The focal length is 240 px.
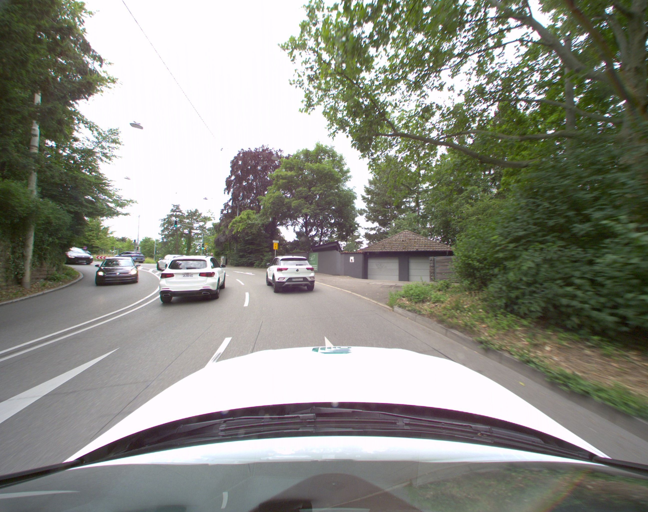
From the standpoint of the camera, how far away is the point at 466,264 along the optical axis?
664cm

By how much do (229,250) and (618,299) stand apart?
3759 cm

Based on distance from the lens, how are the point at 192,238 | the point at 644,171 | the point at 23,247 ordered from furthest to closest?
the point at 192,238
the point at 23,247
the point at 644,171

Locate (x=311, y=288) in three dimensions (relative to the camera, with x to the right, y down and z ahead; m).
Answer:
(-0.74, 1.47, 10.61)

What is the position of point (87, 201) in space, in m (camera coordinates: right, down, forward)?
(-14.22, -3.11, 14.30)

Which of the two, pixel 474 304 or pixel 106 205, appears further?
pixel 106 205

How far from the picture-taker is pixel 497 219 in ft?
14.9

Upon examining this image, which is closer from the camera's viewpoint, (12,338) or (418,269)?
(12,338)

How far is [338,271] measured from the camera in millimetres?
20976

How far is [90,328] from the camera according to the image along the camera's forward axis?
559 centimetres

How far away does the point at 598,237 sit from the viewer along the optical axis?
145 inches

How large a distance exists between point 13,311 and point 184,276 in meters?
3.68

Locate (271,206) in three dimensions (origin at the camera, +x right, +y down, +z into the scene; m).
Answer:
(-5.23, -4.36, 22.12)

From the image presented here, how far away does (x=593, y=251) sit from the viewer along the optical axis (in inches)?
134

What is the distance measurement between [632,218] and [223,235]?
34.3 meters

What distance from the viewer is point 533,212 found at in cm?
393

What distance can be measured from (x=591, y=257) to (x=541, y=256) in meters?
0.60

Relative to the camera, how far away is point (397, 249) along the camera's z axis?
19066 millimetres

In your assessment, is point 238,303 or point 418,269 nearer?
point 238,303

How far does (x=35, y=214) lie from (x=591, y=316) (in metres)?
18.1

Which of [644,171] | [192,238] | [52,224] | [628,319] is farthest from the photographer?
[192,238]

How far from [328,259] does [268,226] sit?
661 inches

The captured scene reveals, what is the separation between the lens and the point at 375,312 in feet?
21.0
